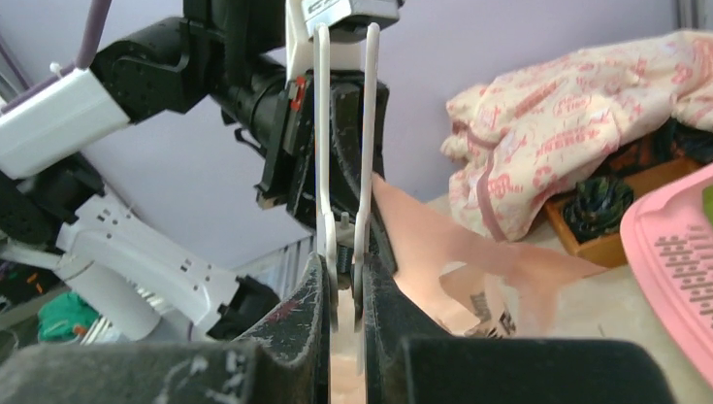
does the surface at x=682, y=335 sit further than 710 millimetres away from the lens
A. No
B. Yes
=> A
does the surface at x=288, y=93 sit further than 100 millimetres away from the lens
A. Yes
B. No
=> A
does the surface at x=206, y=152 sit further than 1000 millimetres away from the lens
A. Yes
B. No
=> B
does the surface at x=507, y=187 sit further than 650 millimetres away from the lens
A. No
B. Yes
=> A
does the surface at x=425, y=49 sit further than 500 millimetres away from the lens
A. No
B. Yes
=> B
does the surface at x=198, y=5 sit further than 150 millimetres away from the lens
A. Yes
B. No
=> A
